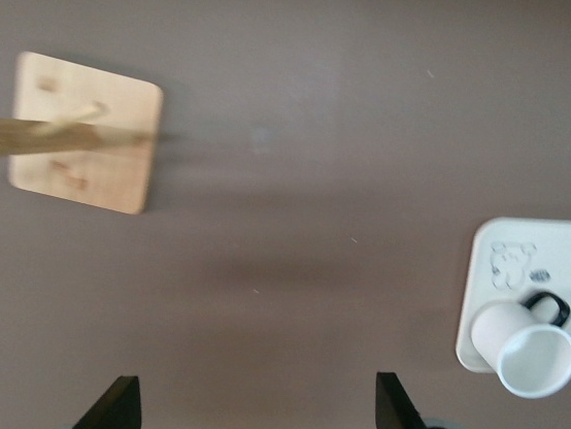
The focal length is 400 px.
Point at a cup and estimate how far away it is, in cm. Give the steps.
Location: (531, 352)
Endpoints: (515, 301), (536, 397)
Size in pixels = √((536 − 515)² + (397 − 301)²) = 98 px
Actual size ≈ 12.2 cm
Depth = focal length × actual size ÷ size in pixels = 400 × 12.2 ÷ 98 = 49.8 cm
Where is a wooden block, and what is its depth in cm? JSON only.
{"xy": [107, 176], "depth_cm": 48.7}
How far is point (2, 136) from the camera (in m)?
0.285
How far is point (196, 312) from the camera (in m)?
0.538
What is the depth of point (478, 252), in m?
0.523
